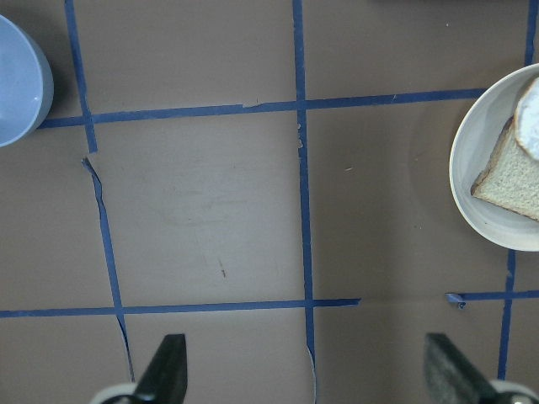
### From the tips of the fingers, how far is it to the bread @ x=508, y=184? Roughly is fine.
14 inches

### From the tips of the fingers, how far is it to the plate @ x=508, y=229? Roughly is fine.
15 inches

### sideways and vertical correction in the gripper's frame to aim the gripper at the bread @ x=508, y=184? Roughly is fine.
right by 9 inches, then up by 2 inches

